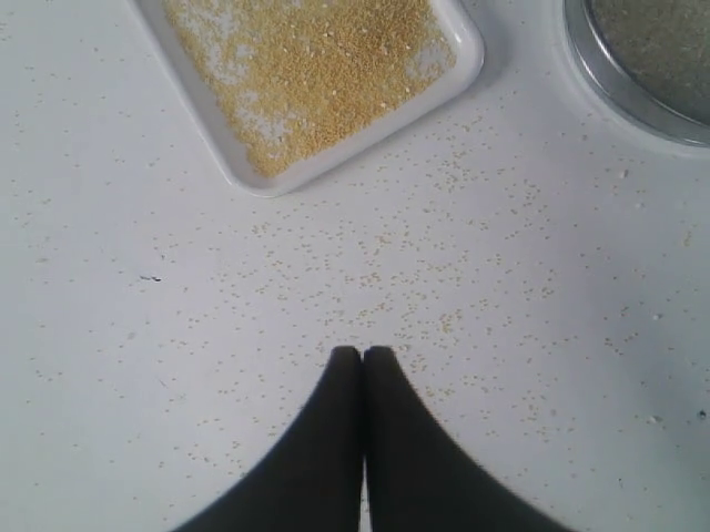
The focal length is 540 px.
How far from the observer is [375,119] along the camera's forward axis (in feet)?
1.228

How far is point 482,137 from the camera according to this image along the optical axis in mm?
371

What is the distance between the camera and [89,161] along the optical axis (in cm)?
38.1

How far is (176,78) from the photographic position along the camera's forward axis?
1.230 feet

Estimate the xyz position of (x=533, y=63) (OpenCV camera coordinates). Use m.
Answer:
(0.123, -0.122, 0.376)

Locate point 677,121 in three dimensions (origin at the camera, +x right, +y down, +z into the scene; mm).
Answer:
(197, -73, 335)

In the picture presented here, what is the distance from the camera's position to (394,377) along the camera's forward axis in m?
0.099

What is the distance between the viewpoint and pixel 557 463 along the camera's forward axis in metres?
0.337

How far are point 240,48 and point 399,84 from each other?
0.115 m

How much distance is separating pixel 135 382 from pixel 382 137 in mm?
229

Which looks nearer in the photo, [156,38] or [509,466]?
[509,466]

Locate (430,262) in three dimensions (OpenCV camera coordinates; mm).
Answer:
(51, 14, 362)

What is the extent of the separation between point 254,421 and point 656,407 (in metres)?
0.250

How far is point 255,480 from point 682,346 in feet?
1.154

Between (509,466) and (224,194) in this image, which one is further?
(224,194)

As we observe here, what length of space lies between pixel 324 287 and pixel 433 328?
0.250 feet

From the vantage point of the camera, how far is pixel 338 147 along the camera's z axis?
0.370m

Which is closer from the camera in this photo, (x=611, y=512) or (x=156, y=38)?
(x=611, y=512)

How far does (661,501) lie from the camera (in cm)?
33.0

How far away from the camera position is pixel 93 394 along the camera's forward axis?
35.9 cm

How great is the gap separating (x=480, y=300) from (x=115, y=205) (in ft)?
0.834
